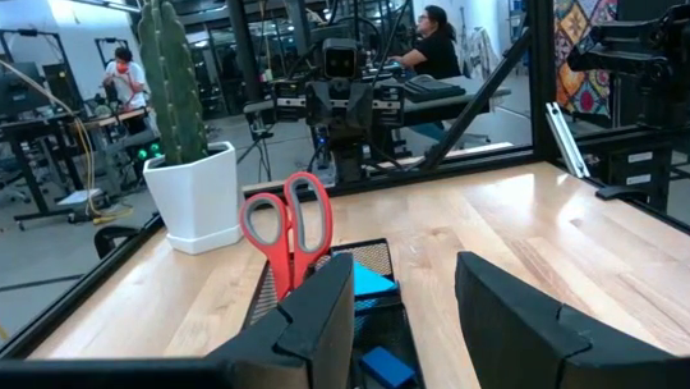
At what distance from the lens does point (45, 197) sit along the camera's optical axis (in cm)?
467.6

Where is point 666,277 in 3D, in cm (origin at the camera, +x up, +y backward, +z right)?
(-7.9, -37.8, 30.7)

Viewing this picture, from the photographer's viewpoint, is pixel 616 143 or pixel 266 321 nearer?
pixel 266 321

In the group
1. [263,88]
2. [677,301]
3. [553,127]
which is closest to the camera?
[677,301]

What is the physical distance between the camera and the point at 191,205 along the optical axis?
623 mm

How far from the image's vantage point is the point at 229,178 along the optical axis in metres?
0.650

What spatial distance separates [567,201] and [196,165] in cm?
54.2

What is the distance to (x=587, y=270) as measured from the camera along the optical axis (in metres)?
0.415

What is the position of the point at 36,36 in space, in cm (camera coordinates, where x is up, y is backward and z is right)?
(176.9, -472.0, -345.2)

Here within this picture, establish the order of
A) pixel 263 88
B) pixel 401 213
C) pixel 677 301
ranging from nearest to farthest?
pixel 677 301, pixel 401 213, pixel 263 88

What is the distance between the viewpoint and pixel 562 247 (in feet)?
1.532

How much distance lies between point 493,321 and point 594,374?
0.029 metres

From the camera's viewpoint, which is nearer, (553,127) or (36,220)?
(553,127)

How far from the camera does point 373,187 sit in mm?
799

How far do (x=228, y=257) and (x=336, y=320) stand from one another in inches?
22.40

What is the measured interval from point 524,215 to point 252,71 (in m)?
1.009

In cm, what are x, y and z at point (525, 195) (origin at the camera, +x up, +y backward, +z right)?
(-0.1, -63.9, 28.6)

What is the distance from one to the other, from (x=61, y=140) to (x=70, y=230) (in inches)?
42.43

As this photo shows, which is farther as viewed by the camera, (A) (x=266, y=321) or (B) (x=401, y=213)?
(B) (x=401, y=213)

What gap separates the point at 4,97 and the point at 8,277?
190.9 centimetres

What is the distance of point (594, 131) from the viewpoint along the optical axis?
0.836m

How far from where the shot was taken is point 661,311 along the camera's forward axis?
1.095 ft

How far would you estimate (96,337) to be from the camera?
473 millimetres
